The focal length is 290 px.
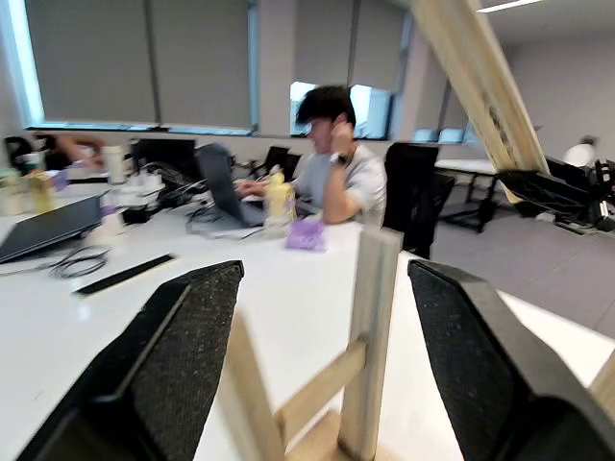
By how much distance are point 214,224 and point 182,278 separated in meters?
0.915

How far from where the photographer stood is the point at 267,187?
2.755 feet

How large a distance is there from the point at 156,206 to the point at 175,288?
111.6cm

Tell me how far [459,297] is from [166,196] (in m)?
1.211

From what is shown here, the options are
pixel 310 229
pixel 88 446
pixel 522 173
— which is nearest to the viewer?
pixel 88 446

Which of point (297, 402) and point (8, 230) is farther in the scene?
point (8, 230)

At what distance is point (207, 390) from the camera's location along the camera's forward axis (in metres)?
0.075

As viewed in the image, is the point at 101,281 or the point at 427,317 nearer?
the point at 427,317

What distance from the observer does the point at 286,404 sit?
0.181 metres

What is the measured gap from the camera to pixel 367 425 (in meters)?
0.261

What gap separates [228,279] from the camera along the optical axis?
9.1 cm

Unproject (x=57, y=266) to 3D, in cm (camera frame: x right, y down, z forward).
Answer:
(-56.4, 4.0, 63.6)

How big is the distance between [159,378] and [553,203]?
0.350 metres

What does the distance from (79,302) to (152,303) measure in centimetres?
61.0

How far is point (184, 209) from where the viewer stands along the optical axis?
1.074m

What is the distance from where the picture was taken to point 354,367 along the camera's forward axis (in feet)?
0.749

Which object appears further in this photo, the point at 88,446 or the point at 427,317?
the point at 427,317

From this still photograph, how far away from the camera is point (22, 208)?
0.916 m

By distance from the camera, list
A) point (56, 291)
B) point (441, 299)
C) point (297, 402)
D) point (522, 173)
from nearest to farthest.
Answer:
point (441, 299) < point (297, 402) < point (522, 173) < point (56, 291)

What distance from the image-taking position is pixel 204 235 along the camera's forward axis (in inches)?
33.68

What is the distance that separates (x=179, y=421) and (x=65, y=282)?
70.2cm

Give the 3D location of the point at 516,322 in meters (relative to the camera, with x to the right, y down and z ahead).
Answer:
(0.041, 0.015, 0.059)

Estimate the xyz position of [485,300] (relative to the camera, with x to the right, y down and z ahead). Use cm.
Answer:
(3.8, 1.1, 6.4)
